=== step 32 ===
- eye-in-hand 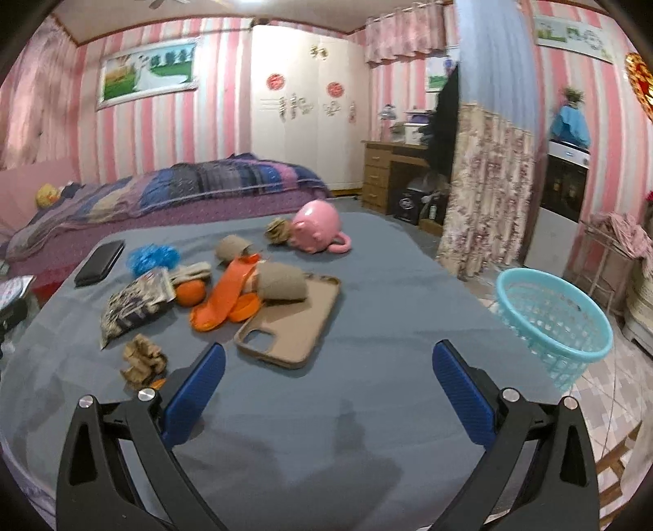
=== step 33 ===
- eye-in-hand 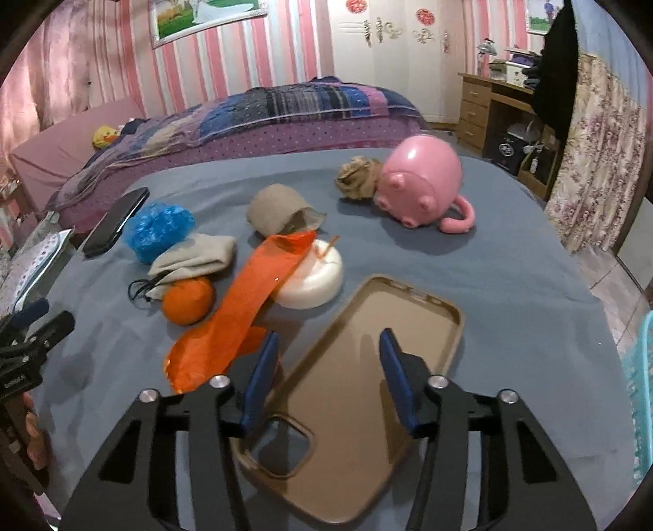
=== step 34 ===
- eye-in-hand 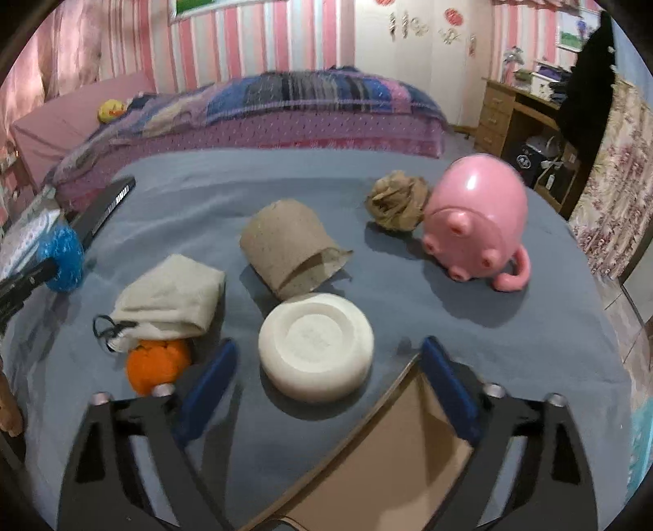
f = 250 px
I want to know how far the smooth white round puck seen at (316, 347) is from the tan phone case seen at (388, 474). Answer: 0.072 m
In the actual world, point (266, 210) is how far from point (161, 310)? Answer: 0.091 m
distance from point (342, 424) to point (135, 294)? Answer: 0.147 m
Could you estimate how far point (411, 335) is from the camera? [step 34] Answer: 0.134 m
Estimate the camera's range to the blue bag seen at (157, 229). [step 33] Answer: 0.198 m
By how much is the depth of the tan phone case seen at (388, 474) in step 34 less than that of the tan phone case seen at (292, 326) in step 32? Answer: 0.172 m
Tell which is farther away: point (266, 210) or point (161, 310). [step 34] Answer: point (266, 210)
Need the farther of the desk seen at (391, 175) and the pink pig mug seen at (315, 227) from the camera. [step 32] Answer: the desk
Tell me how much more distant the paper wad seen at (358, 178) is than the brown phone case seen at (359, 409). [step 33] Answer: 0.123 m
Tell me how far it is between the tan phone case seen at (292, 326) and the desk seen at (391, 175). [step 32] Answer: 2.324 m
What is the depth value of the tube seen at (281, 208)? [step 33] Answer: 0.202 m
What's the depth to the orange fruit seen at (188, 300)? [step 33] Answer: 0.156 m
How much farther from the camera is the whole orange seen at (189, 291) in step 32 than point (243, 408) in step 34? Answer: 0.164 m
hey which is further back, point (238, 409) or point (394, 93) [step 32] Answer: point (394, 93)
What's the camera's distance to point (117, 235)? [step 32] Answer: 0.453 m
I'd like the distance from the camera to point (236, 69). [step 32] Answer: 2.237 m
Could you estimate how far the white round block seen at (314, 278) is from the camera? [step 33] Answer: 0.167 m
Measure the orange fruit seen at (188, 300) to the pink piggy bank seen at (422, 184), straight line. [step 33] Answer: 0.201 m
